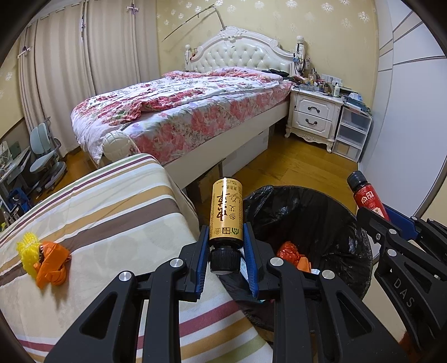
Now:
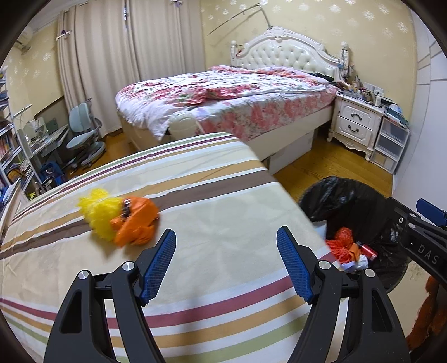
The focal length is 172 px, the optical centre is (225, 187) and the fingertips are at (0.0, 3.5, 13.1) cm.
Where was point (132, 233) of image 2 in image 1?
[45, 277]
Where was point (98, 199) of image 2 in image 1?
[26, 245]
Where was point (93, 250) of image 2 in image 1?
[35, 288]
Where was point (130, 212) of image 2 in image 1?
[44, 257]
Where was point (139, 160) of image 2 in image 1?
[67, 195]
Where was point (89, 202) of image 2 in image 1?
[22, 247]
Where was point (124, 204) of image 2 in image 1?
[40, 250]
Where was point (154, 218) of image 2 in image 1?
[65, 261]
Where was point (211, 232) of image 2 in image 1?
[105, 275]
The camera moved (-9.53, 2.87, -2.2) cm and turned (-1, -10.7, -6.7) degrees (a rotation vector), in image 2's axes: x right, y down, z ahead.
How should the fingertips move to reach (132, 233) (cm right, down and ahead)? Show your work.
In image 1: (45, 277)
Lens distortion: too large to triangulate
Depth ≈ 14.0 cm
Right of the camera ≈ -8.8 cm
Down from the camera ≈ 4.2 cm
From the fingertips = (right, down, depth) - fingertips = (-8.8, 4.2, 14.0) - (0.0, 3.5, 13.1) = (-8.8, 0.7, 0.9) cm
Between the fingers? no
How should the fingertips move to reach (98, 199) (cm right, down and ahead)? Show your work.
In image 1: (26, 245)
Lens distortion: too large to triangulate
Depth ≈ 16.3 cm
Right of the camera ≈ -15.1 cm
Down from the camera ≈ 1.4 cm
From the fingertips = (right, down, depth) - fingertips = (-15.1, 1.4, 16.3) - (0.0, 3.5, 13.1) = (-15.1, -2.1, 3.2) cm
Between the fingers? no
